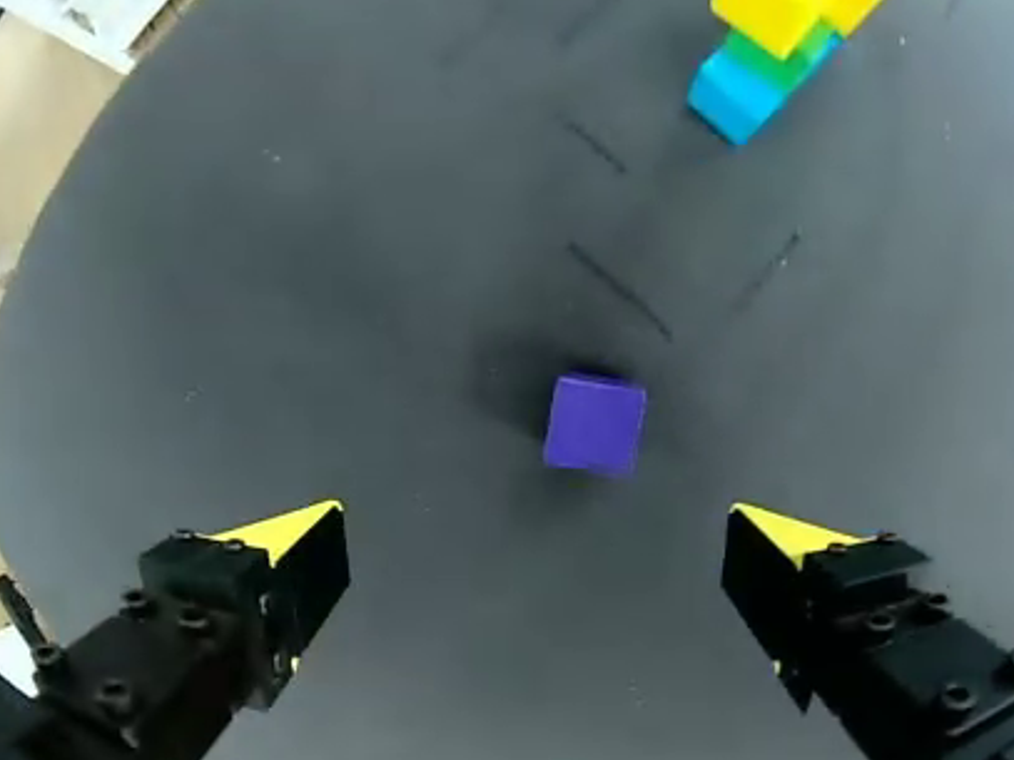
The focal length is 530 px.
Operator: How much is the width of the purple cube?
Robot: roughly 3.0 centimetres
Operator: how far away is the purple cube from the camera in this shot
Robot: roughly 17.1 centimetres
